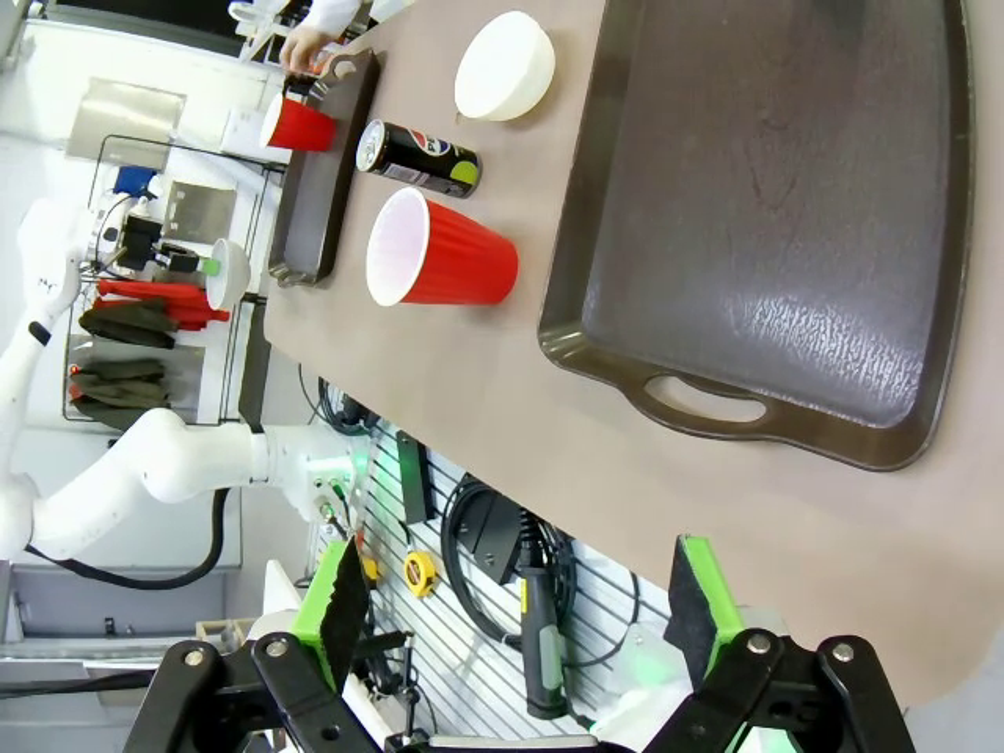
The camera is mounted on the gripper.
1. Does a leftward nudge carry the tray at column 769, row 212 toward the centre or away from the centre of the image?
toward the centre
2. Would panning the wrist camera slightly right bring the tray at column 769, row 212 nearer the image centre?
yes
